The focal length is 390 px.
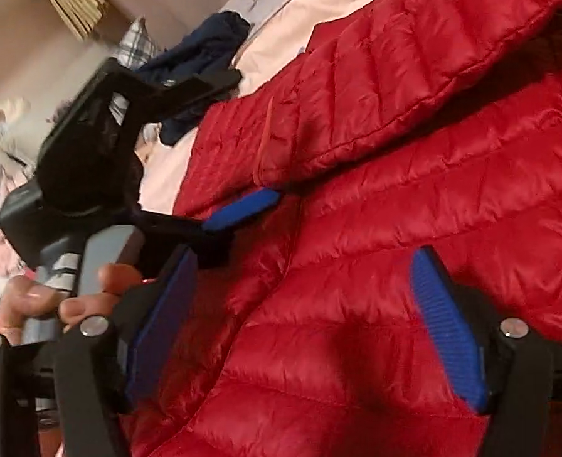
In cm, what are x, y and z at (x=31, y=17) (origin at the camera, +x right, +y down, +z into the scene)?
(-128.2, -96.0, 141.4)

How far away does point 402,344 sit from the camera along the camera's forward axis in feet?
0.433

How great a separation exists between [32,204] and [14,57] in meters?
1.809

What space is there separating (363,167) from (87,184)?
0.484 feet

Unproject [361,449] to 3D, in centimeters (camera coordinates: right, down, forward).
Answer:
(2.5, 7.6, 11.3)

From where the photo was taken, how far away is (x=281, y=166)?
243mm

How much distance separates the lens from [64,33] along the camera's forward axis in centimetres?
152.3

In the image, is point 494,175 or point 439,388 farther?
point 494,175

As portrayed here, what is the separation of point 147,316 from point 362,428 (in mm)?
81

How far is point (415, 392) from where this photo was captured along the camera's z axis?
0.377ft

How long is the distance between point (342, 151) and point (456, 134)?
0.065m

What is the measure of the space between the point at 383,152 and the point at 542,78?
96mm

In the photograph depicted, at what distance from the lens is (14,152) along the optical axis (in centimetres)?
124.4

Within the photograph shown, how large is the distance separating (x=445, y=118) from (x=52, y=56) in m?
1.904

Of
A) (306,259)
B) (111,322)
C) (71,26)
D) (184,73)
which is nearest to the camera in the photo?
(111,322)

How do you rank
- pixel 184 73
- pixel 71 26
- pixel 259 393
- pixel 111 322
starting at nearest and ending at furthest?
pixel 111 322 < pixel 259 393 < pixel 184 73 < pixel 71 26

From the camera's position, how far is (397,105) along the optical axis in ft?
0.578

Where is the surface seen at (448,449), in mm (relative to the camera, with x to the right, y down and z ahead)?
(47, 69, 94)

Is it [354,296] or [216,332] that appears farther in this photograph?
[216,332]

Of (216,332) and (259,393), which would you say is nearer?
(259,393)

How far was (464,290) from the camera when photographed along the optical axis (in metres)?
0.095

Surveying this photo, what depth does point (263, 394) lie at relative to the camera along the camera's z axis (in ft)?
0.522

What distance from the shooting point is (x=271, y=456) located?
0.132 meters
